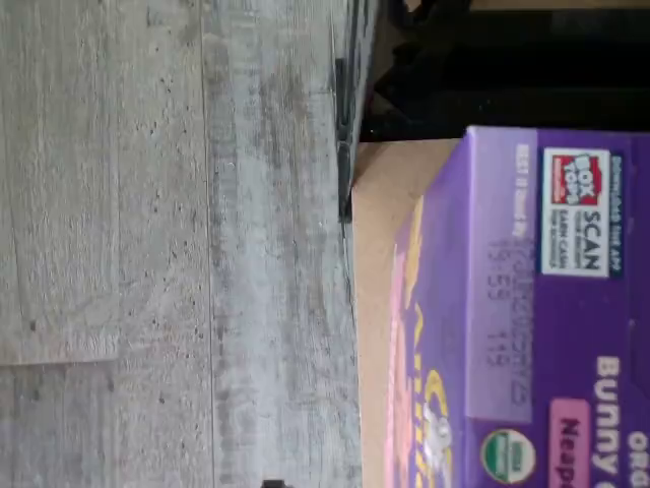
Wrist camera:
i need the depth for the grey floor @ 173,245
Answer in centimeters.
About 39.4 cm

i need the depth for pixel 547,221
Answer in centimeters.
About 12.0 cm

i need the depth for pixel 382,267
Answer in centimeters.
About 32.1 cm

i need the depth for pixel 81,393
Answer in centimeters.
About 38.2 cm

